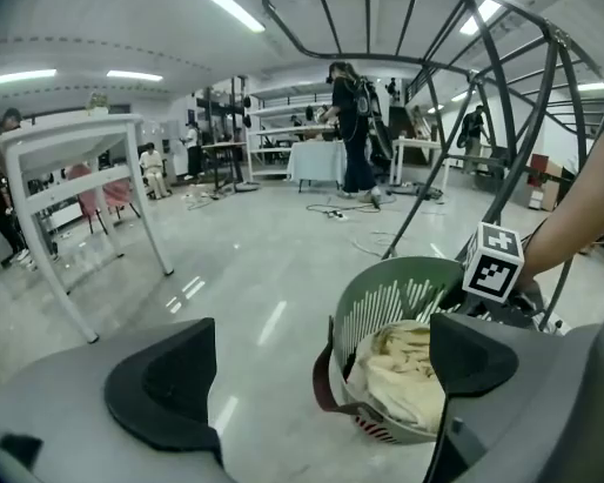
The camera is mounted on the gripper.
d(the spot at 414,294, the basket near 382,299) - 0.08 meters
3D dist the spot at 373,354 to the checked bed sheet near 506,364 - not in this picture
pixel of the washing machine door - not in frame
